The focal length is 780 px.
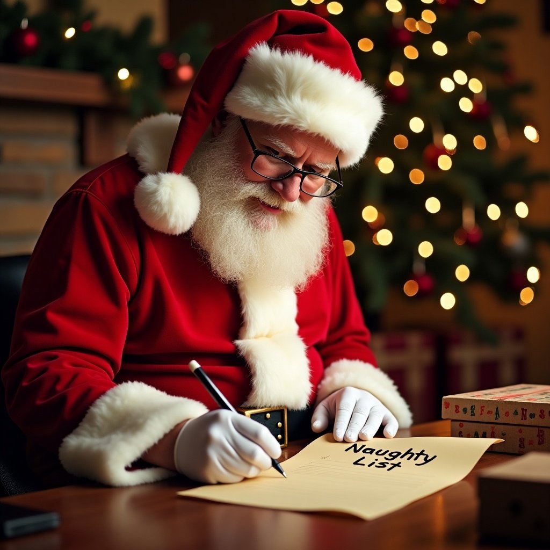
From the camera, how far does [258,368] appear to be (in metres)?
1.42

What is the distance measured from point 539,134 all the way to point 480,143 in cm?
43

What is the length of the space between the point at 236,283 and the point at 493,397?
0.53 meters

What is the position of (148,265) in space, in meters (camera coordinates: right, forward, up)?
(-0.23, 1.41, 0.02)

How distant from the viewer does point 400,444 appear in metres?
1.23

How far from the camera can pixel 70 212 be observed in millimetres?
1397

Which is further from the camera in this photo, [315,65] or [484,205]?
[484,205]

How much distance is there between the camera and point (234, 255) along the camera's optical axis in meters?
1.46

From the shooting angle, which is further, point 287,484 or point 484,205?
point 484,205

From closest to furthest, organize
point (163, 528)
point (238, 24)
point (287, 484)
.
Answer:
point (163, 528)
point (287, 484)
point (238, 24)

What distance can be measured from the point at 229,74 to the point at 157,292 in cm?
42

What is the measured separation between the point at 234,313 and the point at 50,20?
1617 millimetres

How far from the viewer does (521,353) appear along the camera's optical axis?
376cm

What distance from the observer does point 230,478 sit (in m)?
1.05

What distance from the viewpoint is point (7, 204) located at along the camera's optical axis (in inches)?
106

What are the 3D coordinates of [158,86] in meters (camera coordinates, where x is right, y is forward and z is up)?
(-0.43, 2.90, 0.70)

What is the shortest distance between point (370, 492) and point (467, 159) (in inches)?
101

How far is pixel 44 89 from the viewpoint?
2617 millimetres

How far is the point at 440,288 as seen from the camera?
3.26m

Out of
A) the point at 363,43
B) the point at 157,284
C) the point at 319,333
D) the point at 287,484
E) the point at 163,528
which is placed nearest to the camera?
the point at 163,528

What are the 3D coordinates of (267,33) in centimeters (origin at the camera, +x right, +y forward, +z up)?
(-1, 145, 45)

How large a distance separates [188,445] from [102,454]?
0.40 feet

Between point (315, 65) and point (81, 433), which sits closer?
point (81, 433)
